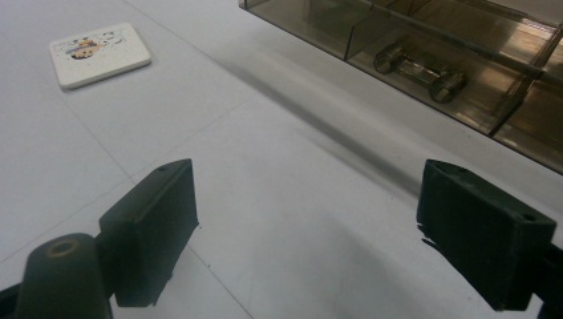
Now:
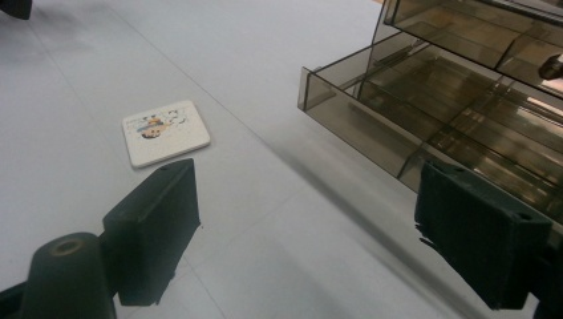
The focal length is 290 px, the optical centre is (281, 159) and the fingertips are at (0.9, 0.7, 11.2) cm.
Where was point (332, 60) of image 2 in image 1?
out of view
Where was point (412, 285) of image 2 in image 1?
[367, 174]
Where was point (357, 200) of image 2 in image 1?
[311, 103]
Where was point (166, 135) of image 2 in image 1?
[99, 55]
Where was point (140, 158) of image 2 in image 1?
[69, 79]
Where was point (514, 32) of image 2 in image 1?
out of view
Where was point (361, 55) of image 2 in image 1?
out of view
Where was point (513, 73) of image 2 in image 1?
out of view
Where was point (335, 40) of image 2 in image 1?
out of view
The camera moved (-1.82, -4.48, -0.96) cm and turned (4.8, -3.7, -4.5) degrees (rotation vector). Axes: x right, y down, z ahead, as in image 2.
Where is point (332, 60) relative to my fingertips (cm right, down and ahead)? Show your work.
In image 1: out of view, so can't triangulate
Depth by eye ≈ 30.4 cm
Right of the camera = (x - centre x) × depth / focal length = (332 - 281) × 30.4 / 290 = 5.3 cm
Down from the camera = (y - centre y) × depth / focal length = (60 - 159) × 30.4 / 290 = -10.4 cm
Offset = (right, down, depth) - fingertips = (5.3, -10.4, 30.4) - (0.9, 0.7, 11.2) = (4.4, -11.1, 19.2) cm
Between the fingers? no
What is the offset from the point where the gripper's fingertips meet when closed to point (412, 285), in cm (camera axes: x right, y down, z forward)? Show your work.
In image 1: (367, 174)
Lens distortion: small
With the camera's turn undone = (367, 174) rotated by (-4.8, 3.7, 4.5) degrees = (386, 207)
Disparity in y = 207 - 285 = -78 px
Pixels from centre = 207 - 159 = 48 px
Depth = (focal length × move down - pixels from centre × move ahead) / disparity = (290 × (-4.48) - 48 × (-0.96)) / (-78) = (-1299.2 - (-46.08)) / (-78) = -1253.12 / (-78) = 16.1 cm
Right of the camera = (x - centre x) × depth / focal length = (412 - 281) × 16.1 / 290 = 7.3 cm
Down from the camera = (y - centre y) × depth / focal length = (285 - 159) × 16.1 / 290 = 7.0 cm
Offset = (right, down, depth) - fingertips = (7.3, 7.0, 16.1) - (0.9, 0.7, 11.2) = (6.4, 6.3, 4.9) cm
Between the fingers? no
